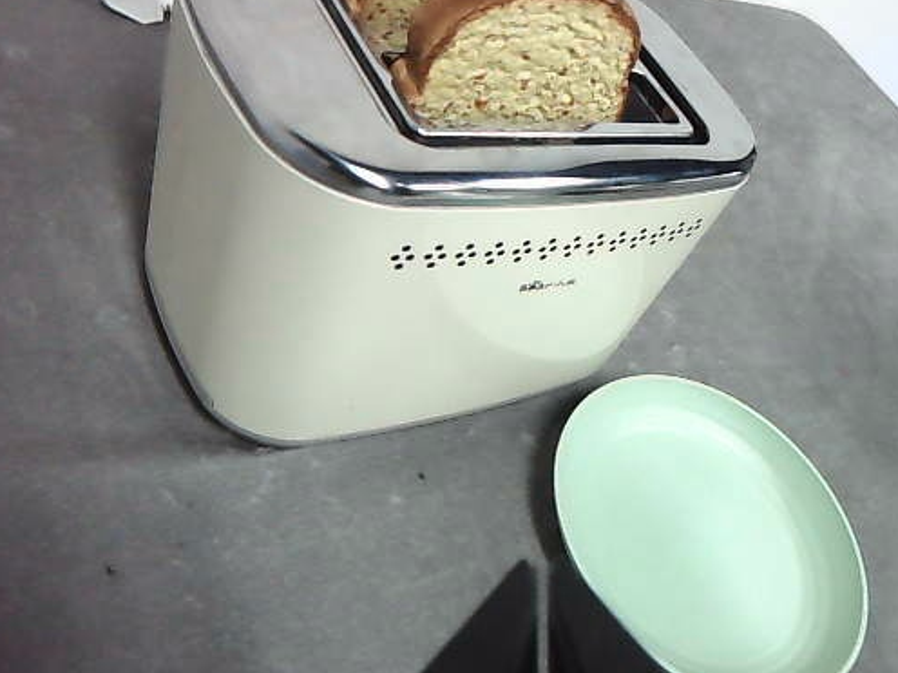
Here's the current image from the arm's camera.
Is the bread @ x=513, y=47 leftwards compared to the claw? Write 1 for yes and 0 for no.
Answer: 1
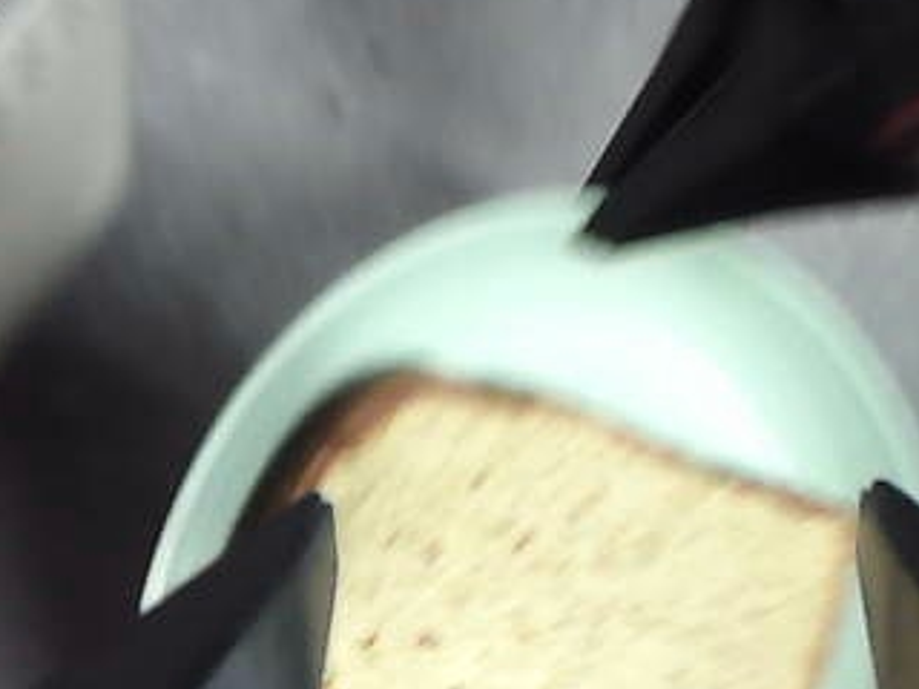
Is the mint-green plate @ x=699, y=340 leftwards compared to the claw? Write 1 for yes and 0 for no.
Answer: 0
